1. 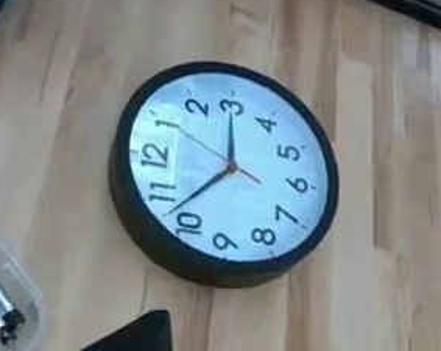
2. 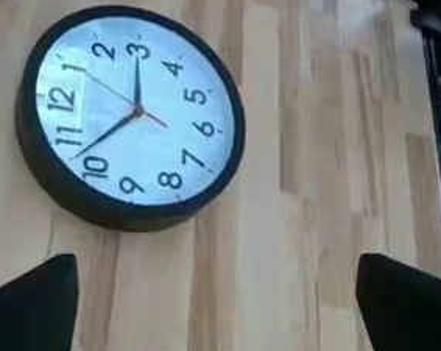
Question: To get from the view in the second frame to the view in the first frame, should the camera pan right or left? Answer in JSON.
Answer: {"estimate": "left"}

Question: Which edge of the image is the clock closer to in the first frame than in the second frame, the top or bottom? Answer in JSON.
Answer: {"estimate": "bottom"}

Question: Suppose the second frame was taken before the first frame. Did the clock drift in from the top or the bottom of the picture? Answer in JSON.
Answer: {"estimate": "the top"}

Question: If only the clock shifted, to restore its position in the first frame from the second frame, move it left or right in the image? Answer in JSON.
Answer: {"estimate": "right"}

